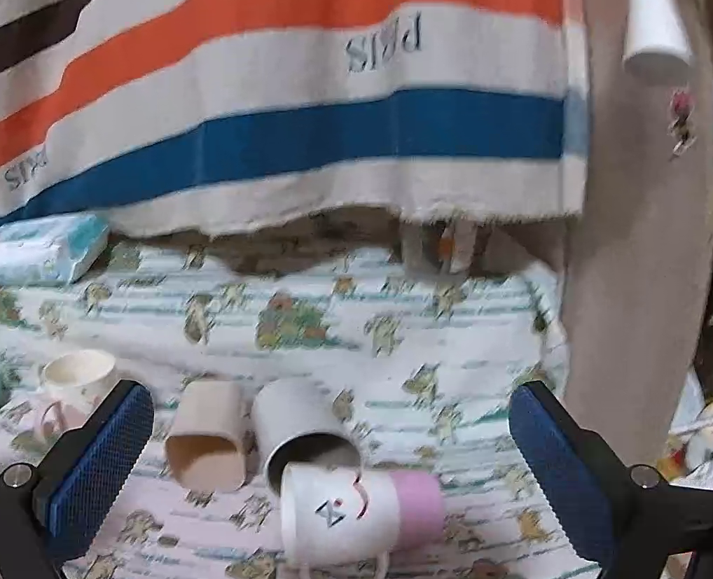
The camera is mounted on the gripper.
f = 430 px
Which sits further from the lens, the white-and-pink face-printed mug at (357, 512) or pixel (275, 22)? Answer in a sentence.
Pixel (275, 22) is the more distant one.
Camera-to-pixel (113, 434) range, in cm? Tell me briefly.
Close to 8.2 centimeters.
Camera-to-pixel (253, 428) range, in cm? Answer in a sentence.
The depth is 40.9 centimeters.
So how far away from us is pixel (508, 64) in this picture, in cm? Answer in a sentence.
It's 33.1 centimeters away.
